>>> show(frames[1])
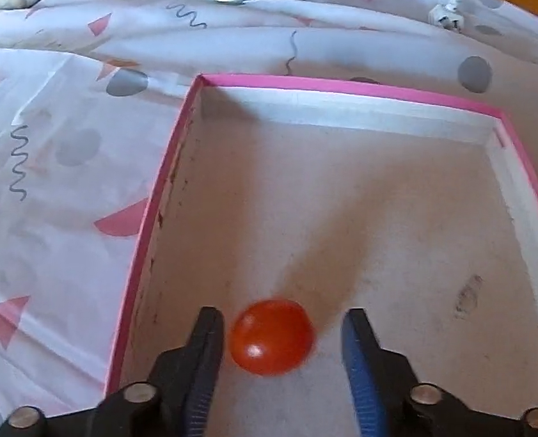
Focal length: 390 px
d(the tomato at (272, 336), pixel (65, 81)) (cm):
24.3
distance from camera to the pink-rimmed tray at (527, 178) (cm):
17.6
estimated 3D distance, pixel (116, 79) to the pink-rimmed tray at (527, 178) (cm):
27.0
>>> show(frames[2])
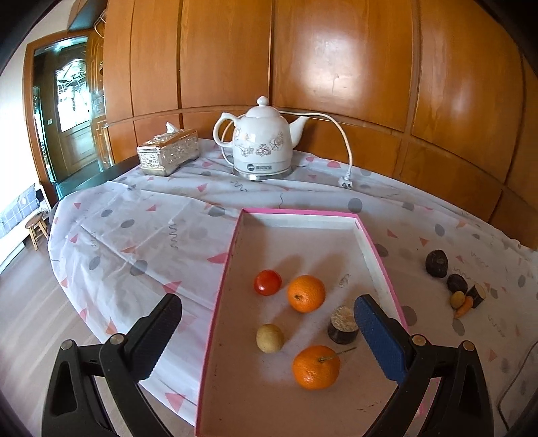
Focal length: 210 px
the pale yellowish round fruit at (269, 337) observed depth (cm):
16.6
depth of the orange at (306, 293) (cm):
19.1
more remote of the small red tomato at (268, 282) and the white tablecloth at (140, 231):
white tablecloth
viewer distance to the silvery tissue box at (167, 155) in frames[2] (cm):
49.5
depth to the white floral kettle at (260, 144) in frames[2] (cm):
42.4
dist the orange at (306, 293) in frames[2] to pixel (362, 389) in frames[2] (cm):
11.6
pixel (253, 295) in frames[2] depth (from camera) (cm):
22.7
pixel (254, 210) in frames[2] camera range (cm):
32.0
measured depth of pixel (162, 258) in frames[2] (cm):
27.1
